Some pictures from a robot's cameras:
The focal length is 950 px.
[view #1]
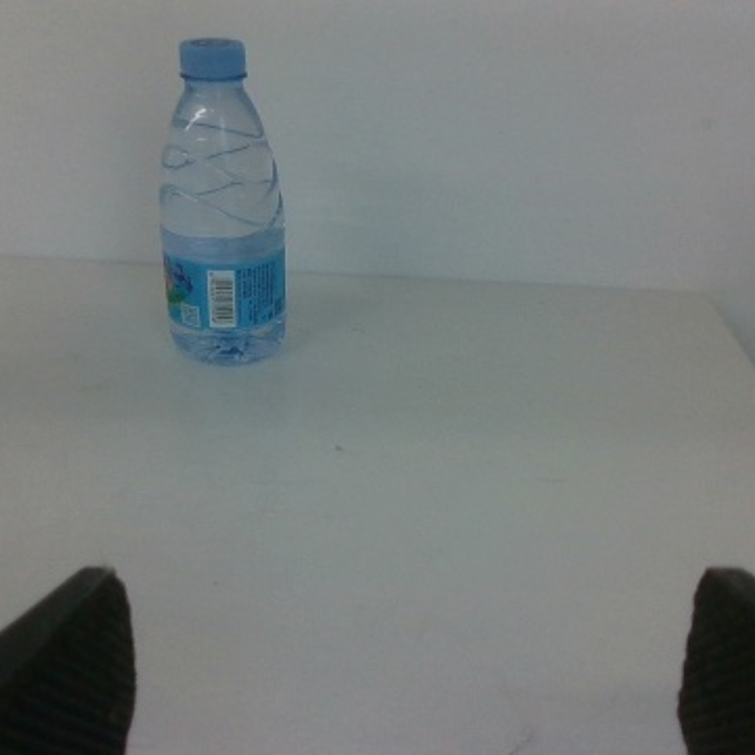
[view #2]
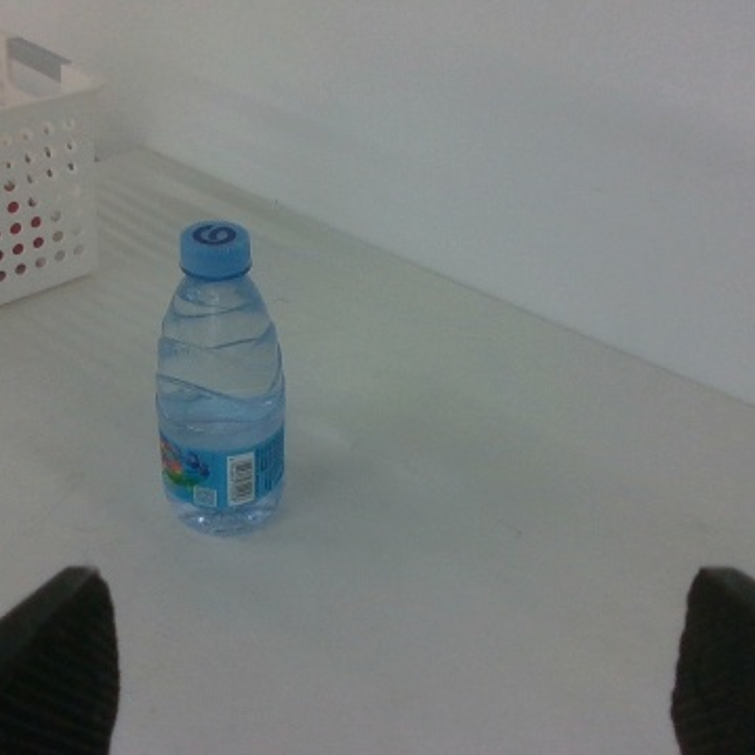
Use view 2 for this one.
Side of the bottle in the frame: left.
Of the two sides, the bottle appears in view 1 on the left.
